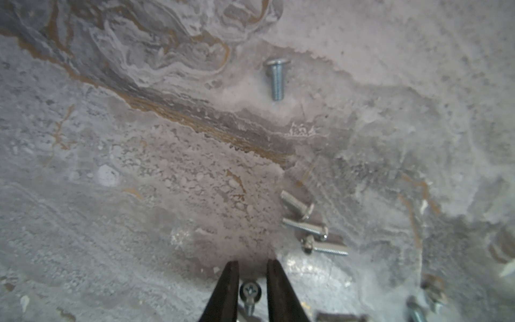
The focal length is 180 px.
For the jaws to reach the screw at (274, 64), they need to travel 0.01m to the right, 0.09m up and 0.02m forward.
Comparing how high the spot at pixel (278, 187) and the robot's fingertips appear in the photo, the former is higher.
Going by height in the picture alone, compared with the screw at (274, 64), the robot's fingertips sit lower.
